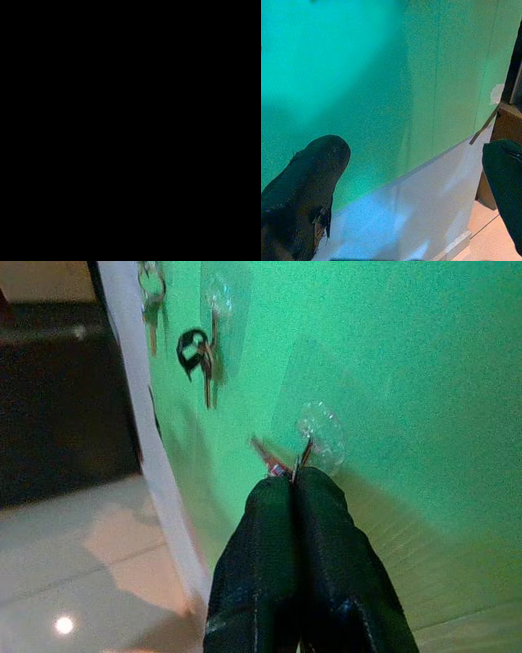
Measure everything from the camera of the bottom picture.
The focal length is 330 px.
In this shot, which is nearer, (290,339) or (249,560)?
(249,560)

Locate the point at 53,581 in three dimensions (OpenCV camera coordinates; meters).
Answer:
(-0.546, 0.332, 0.862)

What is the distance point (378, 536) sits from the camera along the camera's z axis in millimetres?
100

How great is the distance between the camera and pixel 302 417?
0.12 metres

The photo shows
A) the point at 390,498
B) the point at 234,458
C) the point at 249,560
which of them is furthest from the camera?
the point at 234,458

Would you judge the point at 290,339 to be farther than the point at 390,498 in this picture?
Yes

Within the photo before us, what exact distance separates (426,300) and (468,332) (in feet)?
0.04

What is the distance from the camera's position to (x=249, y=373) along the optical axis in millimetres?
148

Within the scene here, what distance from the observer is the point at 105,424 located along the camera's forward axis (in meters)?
0.84

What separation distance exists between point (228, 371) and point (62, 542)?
95.4cm

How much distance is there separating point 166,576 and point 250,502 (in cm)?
89.2

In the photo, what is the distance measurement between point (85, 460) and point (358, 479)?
0.93 metres

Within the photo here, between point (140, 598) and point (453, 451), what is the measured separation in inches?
36.86

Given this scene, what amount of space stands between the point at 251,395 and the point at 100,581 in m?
0.91

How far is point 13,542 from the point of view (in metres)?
0.90

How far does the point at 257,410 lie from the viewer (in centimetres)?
14.9

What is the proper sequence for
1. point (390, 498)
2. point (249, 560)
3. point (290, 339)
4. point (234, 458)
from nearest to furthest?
point (249, 560) → point (390, 498) → point (290, 339) → point (234, 458)

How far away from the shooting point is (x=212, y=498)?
276mm

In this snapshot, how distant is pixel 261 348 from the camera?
131 millimetres

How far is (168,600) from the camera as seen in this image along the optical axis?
852 mm

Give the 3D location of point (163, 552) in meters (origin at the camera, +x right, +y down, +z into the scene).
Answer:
(-0.269, 0.268, 0.909)

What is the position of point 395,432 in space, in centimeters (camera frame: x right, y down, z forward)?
(3.4, -0.6, 8.3)
